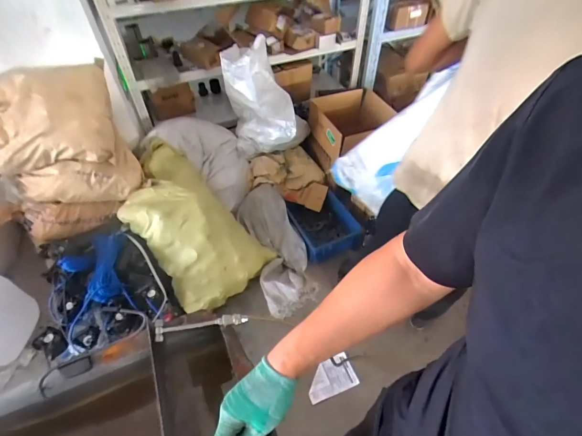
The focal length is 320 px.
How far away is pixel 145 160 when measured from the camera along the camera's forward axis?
1528 mm

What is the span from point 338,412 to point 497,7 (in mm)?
1291

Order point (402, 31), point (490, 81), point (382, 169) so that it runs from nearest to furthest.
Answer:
point (490, 81) → point (382, 169) → point (402, 31)

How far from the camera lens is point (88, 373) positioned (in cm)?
58.5

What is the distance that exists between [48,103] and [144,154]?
461 millimetres

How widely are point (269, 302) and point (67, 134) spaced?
1049mm

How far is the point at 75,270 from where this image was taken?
1.204 m

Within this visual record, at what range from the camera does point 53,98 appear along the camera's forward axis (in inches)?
45.79

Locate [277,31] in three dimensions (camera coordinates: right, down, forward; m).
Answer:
(-0.075, -1.062, 1.829)

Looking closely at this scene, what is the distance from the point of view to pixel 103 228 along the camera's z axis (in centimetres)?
143.7

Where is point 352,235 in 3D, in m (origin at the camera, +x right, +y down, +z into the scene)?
(0.298, 0.085, 1.562)

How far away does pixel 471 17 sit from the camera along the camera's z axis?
2.244 feet

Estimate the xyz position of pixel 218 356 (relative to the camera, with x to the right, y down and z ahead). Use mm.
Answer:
(-179, 342, 795)

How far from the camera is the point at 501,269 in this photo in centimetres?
22.4

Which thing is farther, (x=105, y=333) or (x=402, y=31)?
(x=402, y=31)

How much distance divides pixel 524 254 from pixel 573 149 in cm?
7.0

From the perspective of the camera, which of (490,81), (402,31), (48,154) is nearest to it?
(490,81)

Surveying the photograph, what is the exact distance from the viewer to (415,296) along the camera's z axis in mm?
417

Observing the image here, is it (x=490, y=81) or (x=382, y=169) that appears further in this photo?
(x=382, y=169)

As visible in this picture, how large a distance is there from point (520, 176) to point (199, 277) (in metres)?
1.258

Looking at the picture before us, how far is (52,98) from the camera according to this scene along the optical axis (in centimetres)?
116.3

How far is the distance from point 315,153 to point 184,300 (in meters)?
1.054

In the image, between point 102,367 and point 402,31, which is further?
point 402,31
